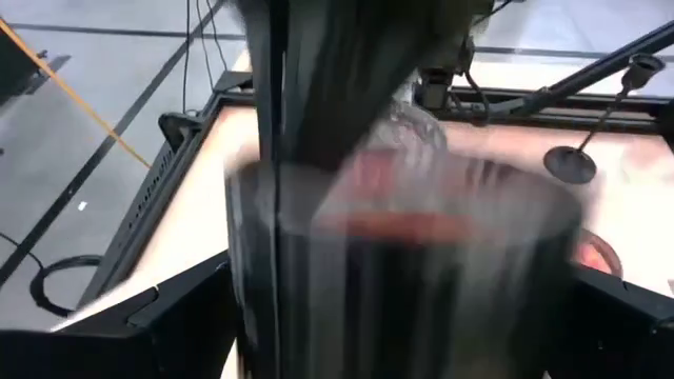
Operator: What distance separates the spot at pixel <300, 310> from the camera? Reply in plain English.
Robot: Around 0.06 metres.
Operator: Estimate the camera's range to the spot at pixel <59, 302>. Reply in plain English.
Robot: About 1.22 metres from the camera.
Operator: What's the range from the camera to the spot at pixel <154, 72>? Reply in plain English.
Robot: It's 2.21 metres away.
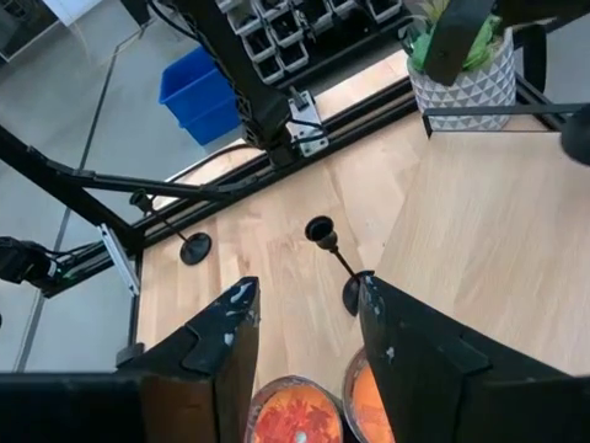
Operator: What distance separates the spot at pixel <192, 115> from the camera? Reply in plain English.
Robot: Around 2.42 metres.
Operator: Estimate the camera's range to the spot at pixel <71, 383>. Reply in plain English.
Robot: About 0.03 metres from the camera.
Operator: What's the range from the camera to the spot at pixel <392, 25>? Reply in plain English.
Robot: It's 2.28 metres away.
